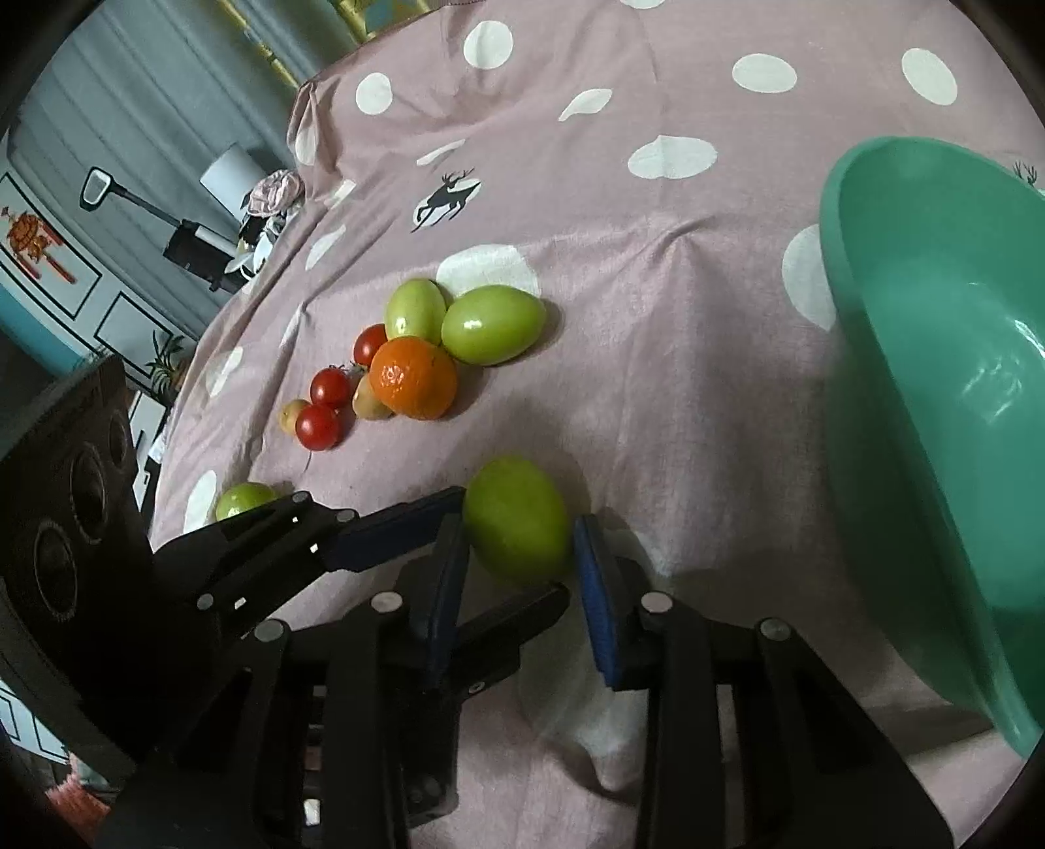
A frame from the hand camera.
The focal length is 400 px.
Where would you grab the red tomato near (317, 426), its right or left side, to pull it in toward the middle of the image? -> right
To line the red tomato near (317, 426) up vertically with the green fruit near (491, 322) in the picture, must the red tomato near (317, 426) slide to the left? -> no
